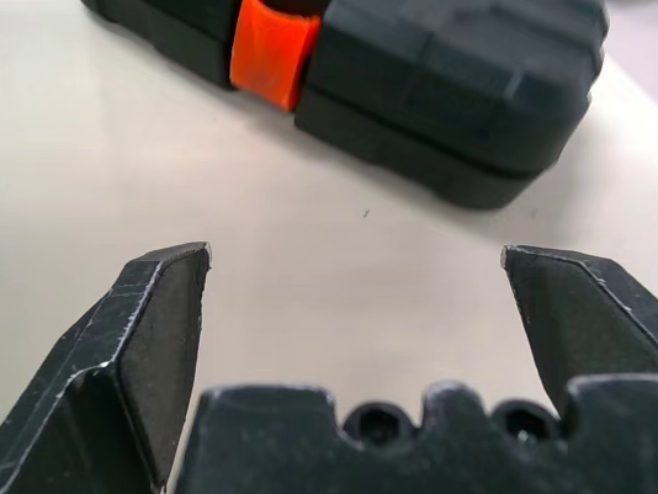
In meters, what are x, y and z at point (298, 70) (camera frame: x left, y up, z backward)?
(0.011, 0.067, -0.184)

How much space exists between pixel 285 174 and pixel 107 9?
0.385 feet

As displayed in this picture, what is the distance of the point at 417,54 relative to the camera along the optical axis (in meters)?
0.167

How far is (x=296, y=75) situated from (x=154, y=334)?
13.9 cm

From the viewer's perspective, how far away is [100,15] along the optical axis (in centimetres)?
21.9

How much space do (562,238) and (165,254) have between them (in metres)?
0.172

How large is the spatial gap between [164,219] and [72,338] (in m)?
0.101

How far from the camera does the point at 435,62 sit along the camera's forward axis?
0.548ft

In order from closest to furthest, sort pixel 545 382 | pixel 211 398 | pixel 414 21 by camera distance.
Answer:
pixel 211 398 < pixel 545 382 < pixel 414 21

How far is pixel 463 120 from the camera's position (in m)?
0.176

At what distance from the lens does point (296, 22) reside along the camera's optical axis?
17.1cm

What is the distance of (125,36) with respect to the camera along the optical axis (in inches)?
8.44

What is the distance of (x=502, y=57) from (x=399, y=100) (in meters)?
0.038

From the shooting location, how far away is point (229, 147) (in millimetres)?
187

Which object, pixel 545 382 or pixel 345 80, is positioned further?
pixel 345 80

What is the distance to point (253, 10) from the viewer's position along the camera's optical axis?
0.575 ft

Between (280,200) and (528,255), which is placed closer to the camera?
(528,255)

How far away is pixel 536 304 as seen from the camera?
0.300ft

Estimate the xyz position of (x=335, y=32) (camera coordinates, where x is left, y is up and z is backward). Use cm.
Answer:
(-0.2, 7.5, -16.9)

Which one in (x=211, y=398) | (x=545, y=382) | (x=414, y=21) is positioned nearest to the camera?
(x=211, y=398)

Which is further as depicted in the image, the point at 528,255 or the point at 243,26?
the point at 243,26

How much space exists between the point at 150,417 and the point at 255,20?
0.154 m

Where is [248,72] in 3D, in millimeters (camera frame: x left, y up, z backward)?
(32, 69, -191)
